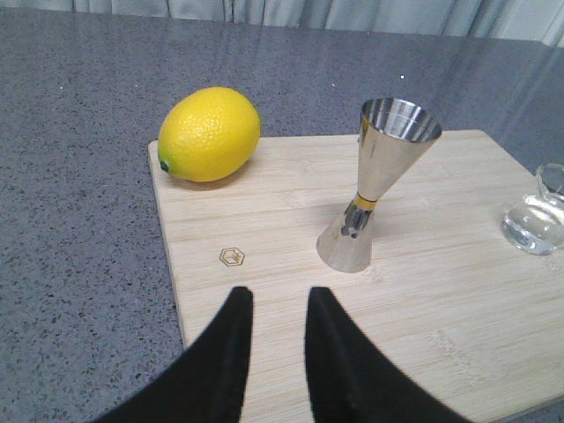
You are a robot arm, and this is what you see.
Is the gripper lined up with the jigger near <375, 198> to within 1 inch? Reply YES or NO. NO
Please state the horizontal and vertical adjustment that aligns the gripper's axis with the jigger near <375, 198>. 6.2 centimeters right / 2.8 centimeters down
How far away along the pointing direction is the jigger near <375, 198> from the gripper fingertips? 16.0 centimeters
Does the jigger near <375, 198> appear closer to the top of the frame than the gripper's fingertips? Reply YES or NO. YES
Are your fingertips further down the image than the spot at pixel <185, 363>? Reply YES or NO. NO
